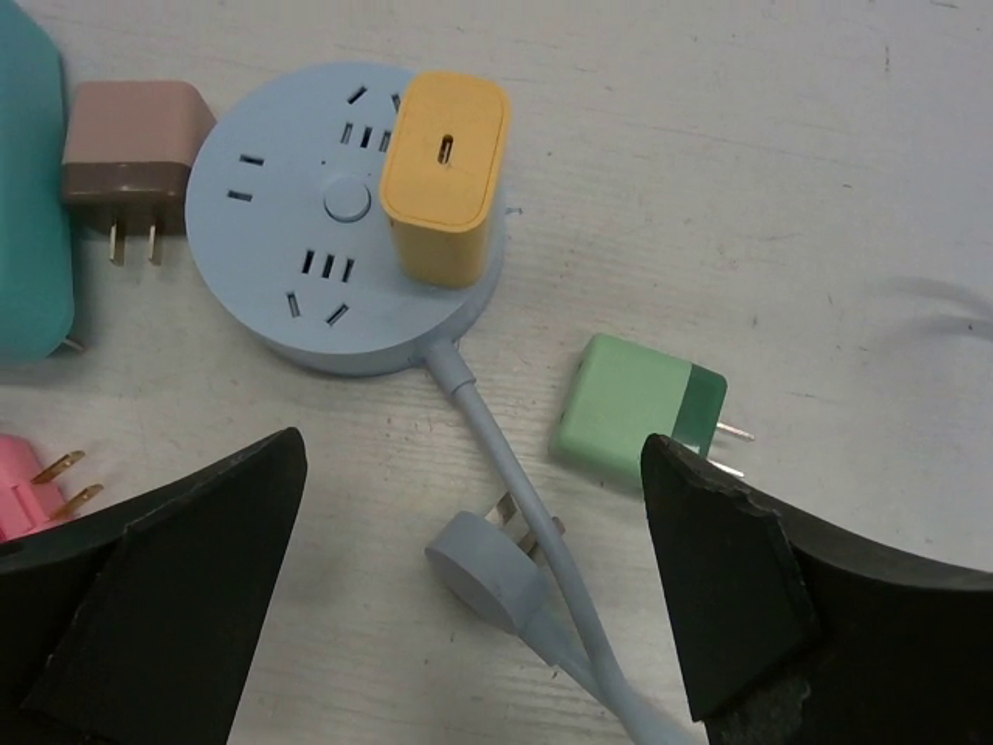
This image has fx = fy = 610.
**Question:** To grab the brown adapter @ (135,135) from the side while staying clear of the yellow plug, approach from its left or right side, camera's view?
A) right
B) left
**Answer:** B

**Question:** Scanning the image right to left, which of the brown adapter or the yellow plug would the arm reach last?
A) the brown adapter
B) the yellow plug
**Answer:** A

